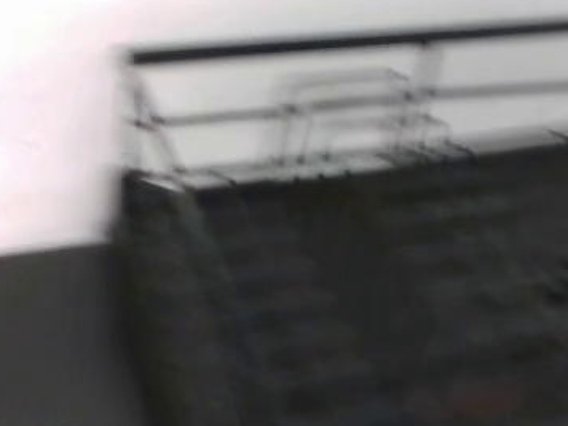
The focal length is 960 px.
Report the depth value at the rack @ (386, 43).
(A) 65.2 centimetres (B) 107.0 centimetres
(A) 65.2 centimetres
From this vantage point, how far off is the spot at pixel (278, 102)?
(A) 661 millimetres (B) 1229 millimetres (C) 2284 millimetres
(A) 661 millimetres
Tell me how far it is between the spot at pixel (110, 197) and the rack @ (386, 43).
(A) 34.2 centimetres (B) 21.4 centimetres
(B) 21.4 centimetres
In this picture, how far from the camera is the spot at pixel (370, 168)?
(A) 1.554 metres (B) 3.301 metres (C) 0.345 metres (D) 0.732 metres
(D) 0.732 metres
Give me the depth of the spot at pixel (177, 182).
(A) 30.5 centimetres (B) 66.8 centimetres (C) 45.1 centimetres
(B) 66.8 centimetres
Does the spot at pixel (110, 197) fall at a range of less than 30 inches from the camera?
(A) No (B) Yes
(B) Yes
